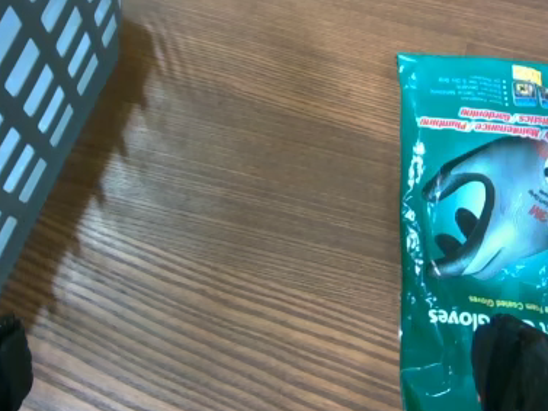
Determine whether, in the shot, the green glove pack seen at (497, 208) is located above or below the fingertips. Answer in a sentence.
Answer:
The green glove pack seen at (497, 208) appears above the fingertips in the shot.
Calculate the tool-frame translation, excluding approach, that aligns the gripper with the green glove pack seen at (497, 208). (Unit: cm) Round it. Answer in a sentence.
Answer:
To center the green glove pack seen at (497, 208) on the tool axis, the gripper moves 16 centimeters right and 8 centimeters down.
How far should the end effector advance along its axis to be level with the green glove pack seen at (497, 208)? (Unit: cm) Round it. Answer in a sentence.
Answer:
The forward distance from the fingertips along the gripper's axis to the green glove pack seen at (497, 208) is 19 centimeters.
